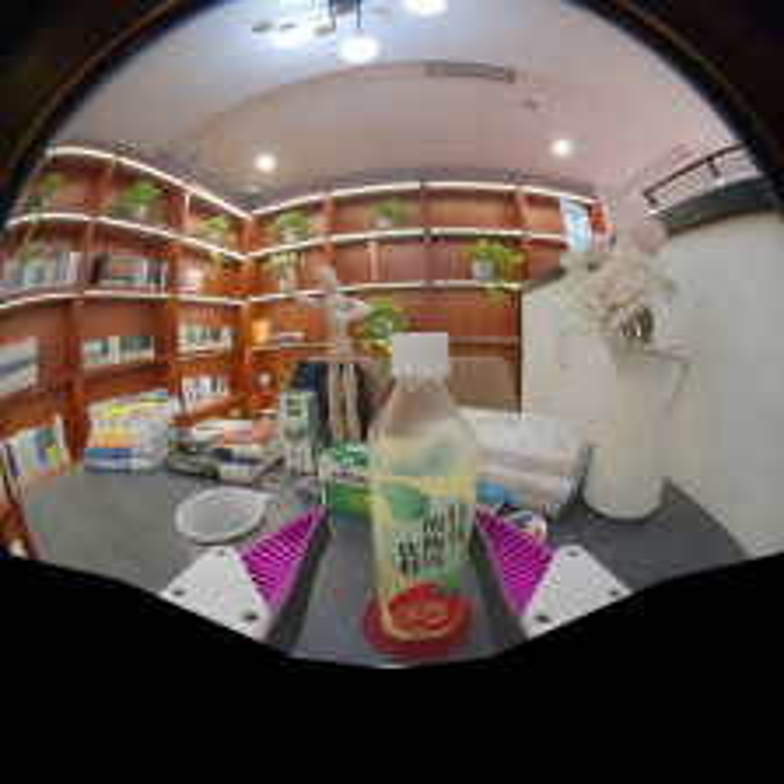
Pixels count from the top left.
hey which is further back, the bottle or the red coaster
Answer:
the red coaster
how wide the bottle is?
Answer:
0.043 meters
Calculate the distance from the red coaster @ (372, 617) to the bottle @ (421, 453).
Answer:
0.181 meters
